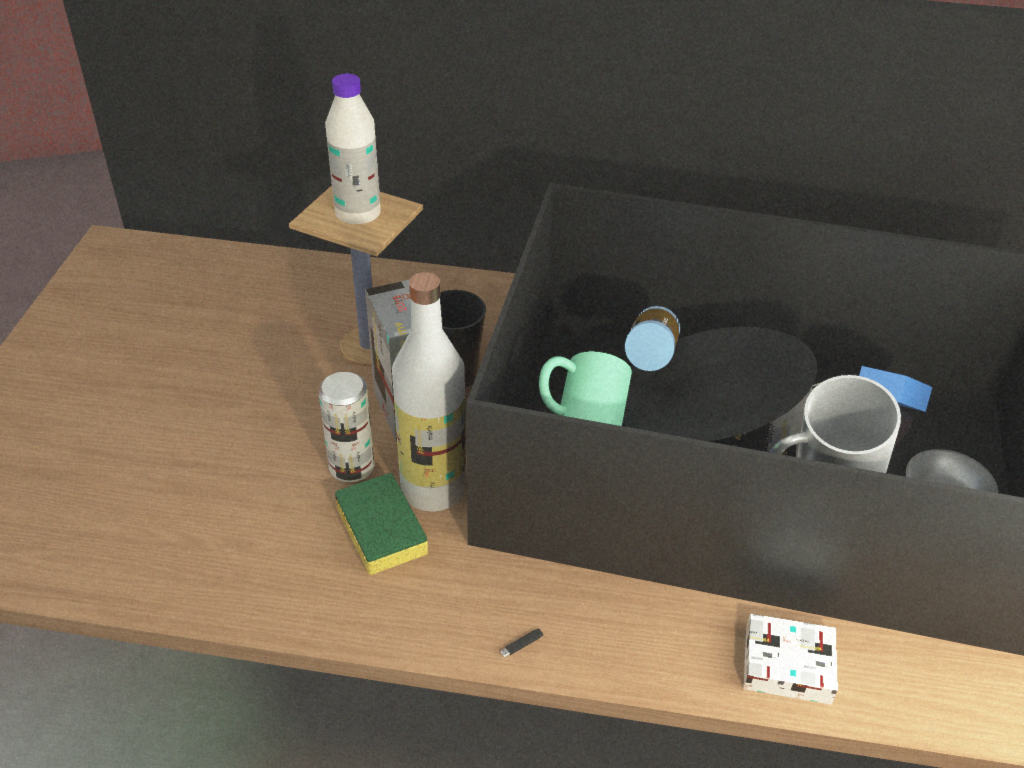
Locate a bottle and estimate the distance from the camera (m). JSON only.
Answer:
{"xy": [652, 338], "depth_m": 1.193}

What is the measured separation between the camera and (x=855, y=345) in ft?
4.589

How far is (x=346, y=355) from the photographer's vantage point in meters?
1.426

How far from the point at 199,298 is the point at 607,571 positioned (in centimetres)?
70.6

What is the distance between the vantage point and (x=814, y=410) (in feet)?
3.621

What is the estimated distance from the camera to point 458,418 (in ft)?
3.836

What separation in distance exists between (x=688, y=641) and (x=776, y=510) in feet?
0.569

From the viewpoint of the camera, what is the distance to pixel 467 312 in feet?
4.525

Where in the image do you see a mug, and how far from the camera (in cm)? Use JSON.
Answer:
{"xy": [847, 424], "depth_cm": 114.3}

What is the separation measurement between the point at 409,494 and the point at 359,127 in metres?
0.413

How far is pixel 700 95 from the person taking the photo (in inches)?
57.11

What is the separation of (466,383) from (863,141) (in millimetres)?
620

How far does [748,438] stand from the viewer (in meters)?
1.298

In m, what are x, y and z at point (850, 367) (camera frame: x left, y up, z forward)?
(-0.440, 0.021, 1.424)

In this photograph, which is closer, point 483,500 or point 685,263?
point 483,500

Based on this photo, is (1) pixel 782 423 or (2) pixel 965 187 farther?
(2) pixel 965 187

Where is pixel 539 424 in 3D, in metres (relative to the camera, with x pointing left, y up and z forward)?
(-0.027, -0.039, 1.060)

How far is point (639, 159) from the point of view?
5.020 ft

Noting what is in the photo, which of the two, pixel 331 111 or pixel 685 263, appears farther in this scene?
pixel 685 263
